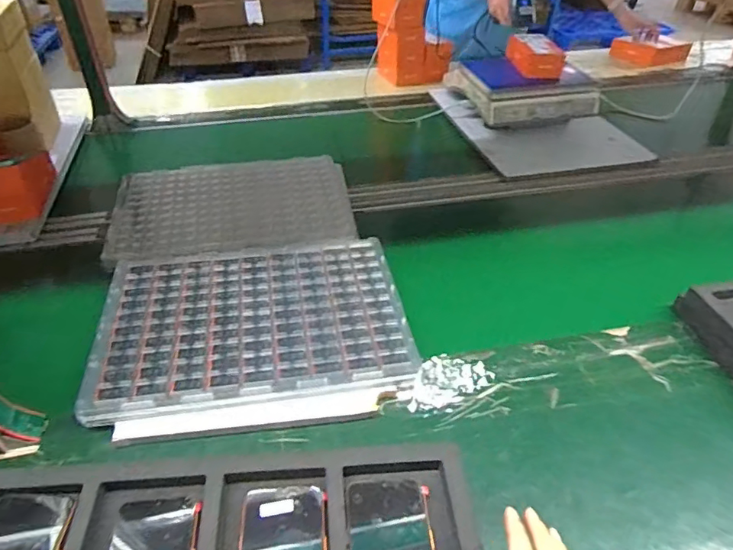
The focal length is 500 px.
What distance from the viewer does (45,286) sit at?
3.342 feet

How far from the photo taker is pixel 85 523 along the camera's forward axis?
1.515 ft

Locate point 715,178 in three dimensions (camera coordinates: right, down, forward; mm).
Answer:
(1198, -333, 1786)

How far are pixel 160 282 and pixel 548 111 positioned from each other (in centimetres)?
103.9

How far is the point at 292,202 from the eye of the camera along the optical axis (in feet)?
3.326

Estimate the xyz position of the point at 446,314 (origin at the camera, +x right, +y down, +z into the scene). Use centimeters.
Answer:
(19.8, 9.8, 126.7)

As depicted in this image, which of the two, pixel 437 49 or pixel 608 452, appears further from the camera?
pixel 437 49

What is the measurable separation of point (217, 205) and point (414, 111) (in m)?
0.772

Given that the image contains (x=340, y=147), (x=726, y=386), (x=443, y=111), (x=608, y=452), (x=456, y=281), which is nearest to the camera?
(x=608, y=452)

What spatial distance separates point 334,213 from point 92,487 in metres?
0.647

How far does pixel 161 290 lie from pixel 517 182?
0.812m

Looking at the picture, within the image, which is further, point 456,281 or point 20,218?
point 456,281

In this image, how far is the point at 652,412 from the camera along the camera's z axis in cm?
71.1

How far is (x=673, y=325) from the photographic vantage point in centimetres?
84.4

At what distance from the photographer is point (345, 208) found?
102.7 centimetres

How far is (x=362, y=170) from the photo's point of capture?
1557 mm

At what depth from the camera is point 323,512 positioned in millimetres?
478

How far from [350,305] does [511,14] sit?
1084 millimetres

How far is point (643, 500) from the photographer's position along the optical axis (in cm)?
62.2

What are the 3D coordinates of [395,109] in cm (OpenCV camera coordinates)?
(8.7, -49.6, 151.7)

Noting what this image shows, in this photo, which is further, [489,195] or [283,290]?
[489,195]

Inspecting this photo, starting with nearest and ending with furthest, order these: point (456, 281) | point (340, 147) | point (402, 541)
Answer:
point (402, 541) → point (456, 281) → point (340, 147)

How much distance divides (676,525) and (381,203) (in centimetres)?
72.9
